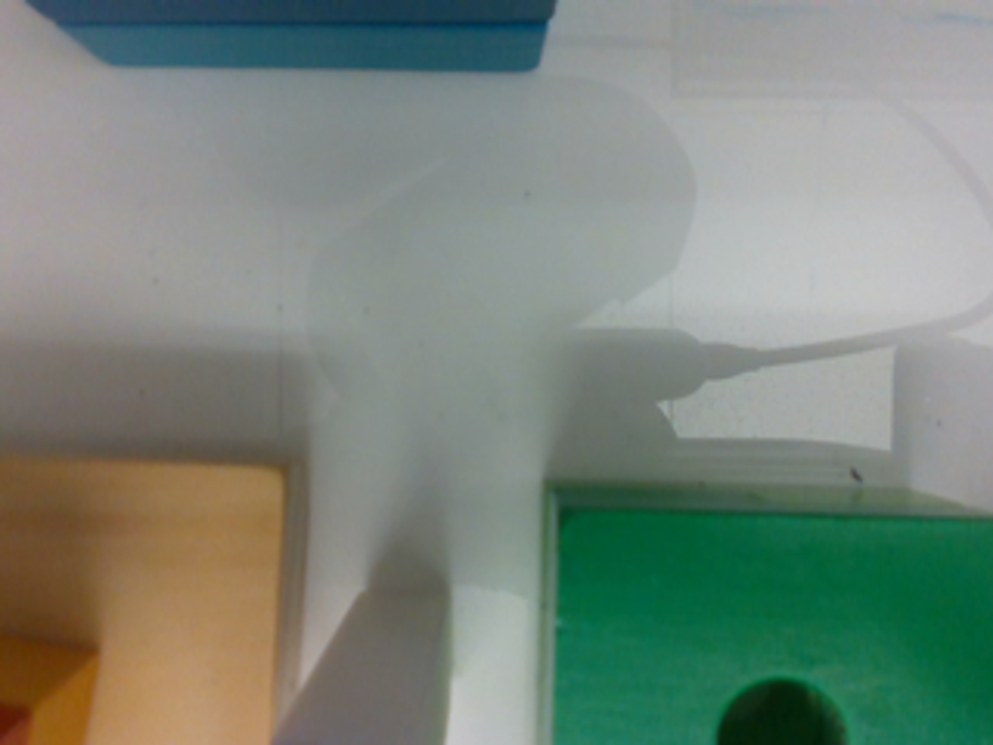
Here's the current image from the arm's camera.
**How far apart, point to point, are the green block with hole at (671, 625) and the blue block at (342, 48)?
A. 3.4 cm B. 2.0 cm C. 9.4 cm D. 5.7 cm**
C

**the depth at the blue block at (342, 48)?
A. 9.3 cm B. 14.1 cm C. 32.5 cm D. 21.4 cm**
B

